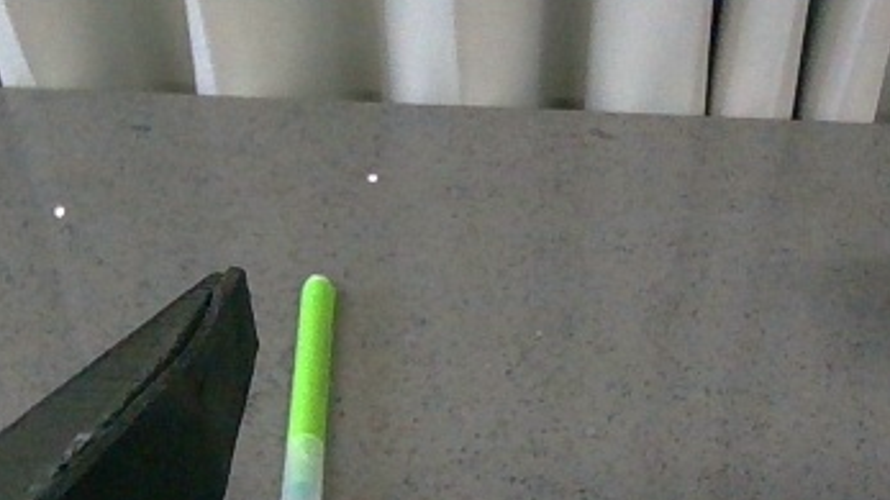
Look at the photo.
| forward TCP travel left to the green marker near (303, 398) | 0.234 m |
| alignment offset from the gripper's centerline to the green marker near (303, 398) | left: 0.119 m; down: 0.257 m |
